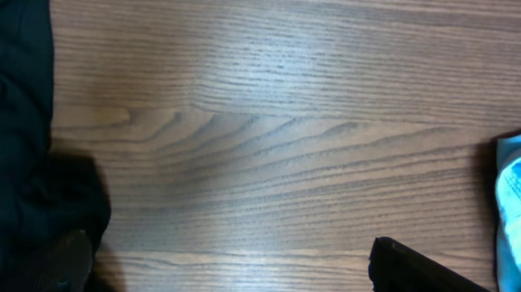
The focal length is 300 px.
Checking alignment with the black garment seen at column 23, row 195: does the arm go left or right?
Left, I think.
how far do I still have to push forward to be even with the black garment seen at column 23, row 195
Give it in centimetres.
Approx. 9.4 cm.
